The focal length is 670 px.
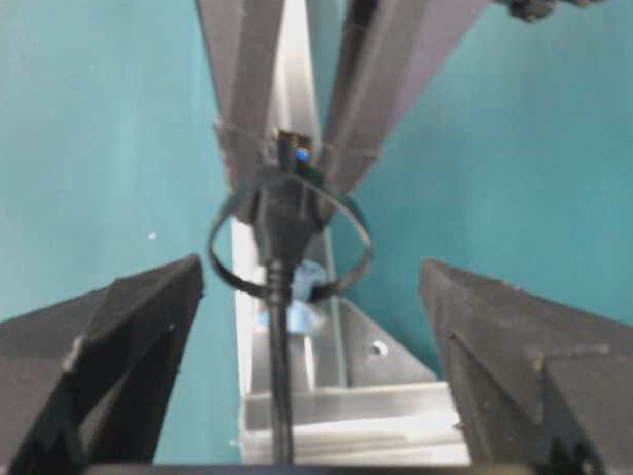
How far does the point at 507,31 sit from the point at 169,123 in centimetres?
16.1

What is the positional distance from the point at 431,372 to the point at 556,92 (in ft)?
0.511

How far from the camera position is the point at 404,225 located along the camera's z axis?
255 mm

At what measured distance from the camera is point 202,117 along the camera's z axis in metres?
0.262

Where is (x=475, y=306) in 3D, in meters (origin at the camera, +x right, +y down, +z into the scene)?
(0.027, 0.012, 0.113)

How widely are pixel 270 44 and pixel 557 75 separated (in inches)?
8.09

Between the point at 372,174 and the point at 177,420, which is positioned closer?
the point at 177,420

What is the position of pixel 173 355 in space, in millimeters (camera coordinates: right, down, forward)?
(-29, 24, 136)

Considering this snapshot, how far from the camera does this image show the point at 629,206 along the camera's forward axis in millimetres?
277

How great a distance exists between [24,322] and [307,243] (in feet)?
0.261

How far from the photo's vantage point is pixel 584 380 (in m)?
0.078

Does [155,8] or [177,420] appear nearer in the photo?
[177,420]

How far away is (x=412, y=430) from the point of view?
194 mm

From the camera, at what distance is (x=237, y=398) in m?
0.216

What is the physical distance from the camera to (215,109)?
264mm

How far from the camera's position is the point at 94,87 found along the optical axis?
260 millimetres

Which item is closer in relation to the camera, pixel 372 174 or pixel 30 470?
pixel 30 470
